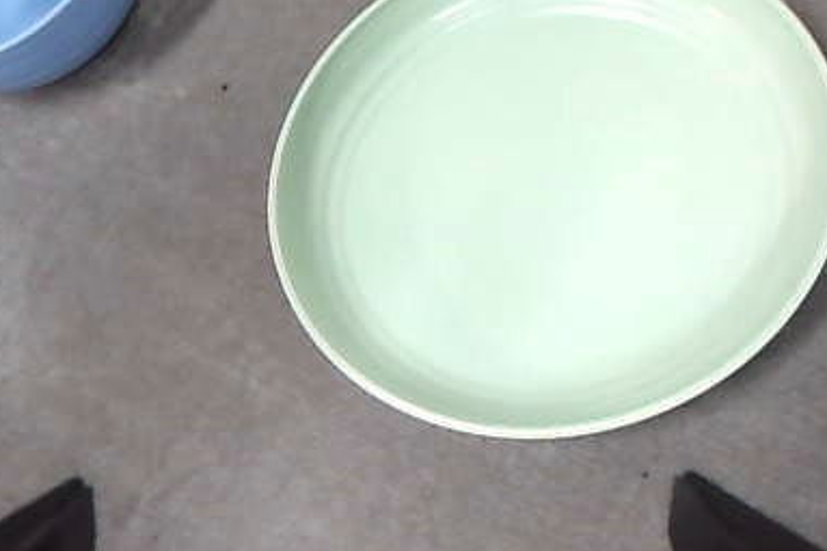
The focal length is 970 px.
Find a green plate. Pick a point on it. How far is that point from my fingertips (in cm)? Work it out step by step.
Where the fingertips would meet: at (390, 507), depth: about 12.3 cm
Green plate: at (564, 163), depth: about 36.1 cm
Forward = object depth - fingertip depth = 36.1 - 12.3 = 23.8 cm
Right of the fingertips: about 6.7 cm
Down from the fingertips: about -7.1 cm
Total distance = sqrt(forward^2 + right^2 + down^2) = sqrt(23.8^2 + 6.7^2 + (-7.1)^2) = 25.7 cm
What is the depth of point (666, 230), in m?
0.340
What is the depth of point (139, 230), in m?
0.410
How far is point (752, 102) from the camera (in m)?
0.345
